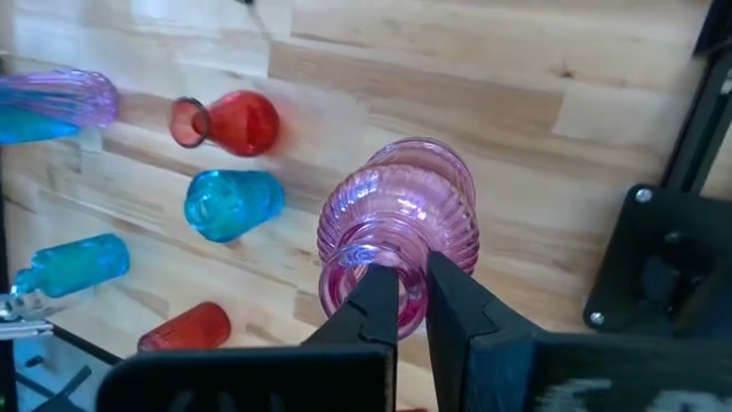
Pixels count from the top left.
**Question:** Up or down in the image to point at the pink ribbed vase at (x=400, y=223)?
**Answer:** up

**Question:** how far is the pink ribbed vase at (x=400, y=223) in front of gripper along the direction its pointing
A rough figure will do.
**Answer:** 1 centimeter

